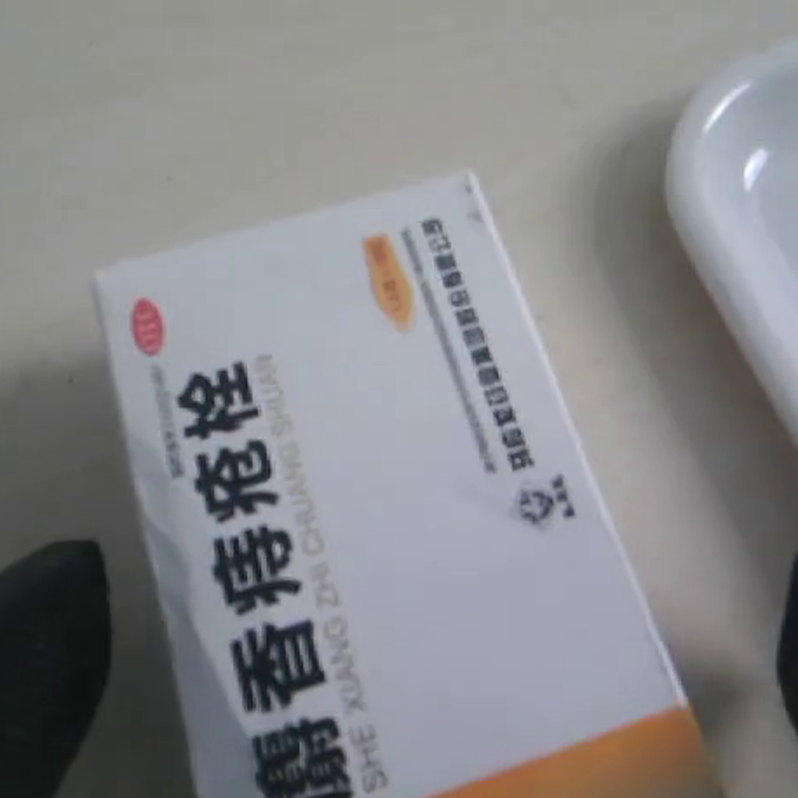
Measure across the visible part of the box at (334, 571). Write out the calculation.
True span ≈ 5.0 cm
Opposite edges: (166, 616), (602, 501)
Span in the image = √((602 - 166)² + (616 - 501)²) = 451 px
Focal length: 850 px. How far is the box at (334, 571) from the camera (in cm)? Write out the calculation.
Distance from the camera = focal length · true span / span in the image = 850 · 5.0 / 451 = 9.4 cm
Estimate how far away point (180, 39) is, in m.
0.175
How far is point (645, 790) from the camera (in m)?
0.089
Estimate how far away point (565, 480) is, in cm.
10.0
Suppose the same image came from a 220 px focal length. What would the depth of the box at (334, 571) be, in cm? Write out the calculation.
Distance from the camera = focal length · true span / span in the image = 220 · 5.0 / 451 = 2.4 cm
